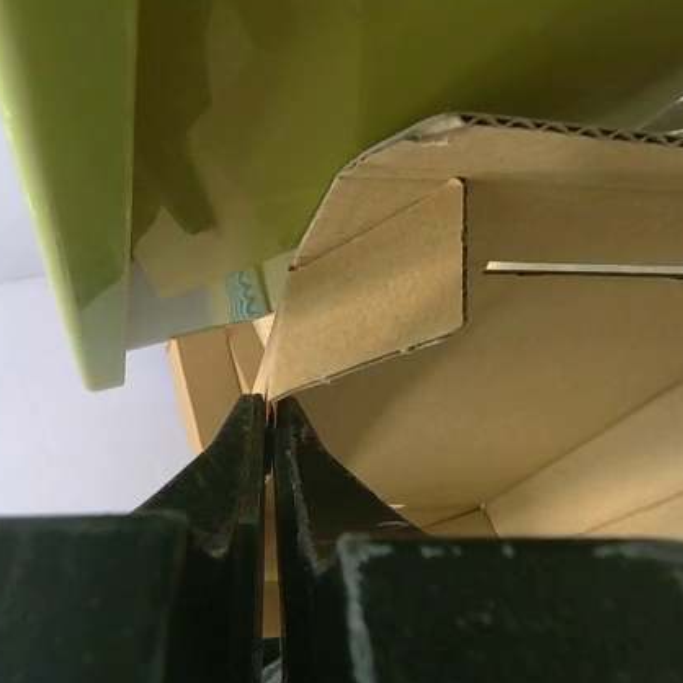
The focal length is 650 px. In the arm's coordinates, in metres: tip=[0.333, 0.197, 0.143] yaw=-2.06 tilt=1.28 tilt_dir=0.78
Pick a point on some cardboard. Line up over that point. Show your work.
Cardboard: at (597, 389)
Going straight down, the gripper lands at: (552, 352)
Offset right in the picture ≈ -0.008 m (as if seen from straight overhead; perspective puts the point's pixel right of the landing spot)
Offset up in the picture ≈ -0.026 m
Picture right, in the arm's axes = (cos(yaw), sin(yaw)) = (cos(-2.06), sin(-2.06)) = (-0.470, -0.883)
Picture up, in the arm's axes = (-sin(yaw), cos(yaw)) = (0.883, -0.470)
Move = offset right × picture right + offset up × picture up = -0.008 × (-0.470, -0.883) + (-0.026) × (0.883, -0.470) = (-0.019, 0.019) m
New position = tip + move = (0.333, 0.197) + (-0.019, 0.019) = (0.314, 0.216) m
Length of the move = √((-0.019)² + 0.019²) = 0.027 m
Lined up before the move (within 0.02 m)? 0.027 ≥ 0.02, so no
